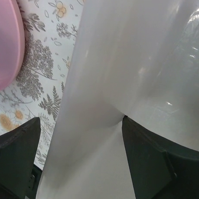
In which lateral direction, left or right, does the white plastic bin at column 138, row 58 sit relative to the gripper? Right
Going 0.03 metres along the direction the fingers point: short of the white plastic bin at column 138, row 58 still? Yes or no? Yes
